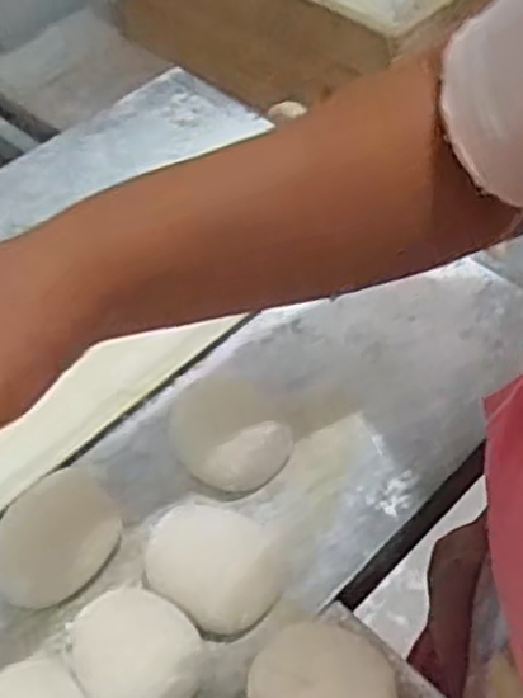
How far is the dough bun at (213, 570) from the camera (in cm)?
42.2
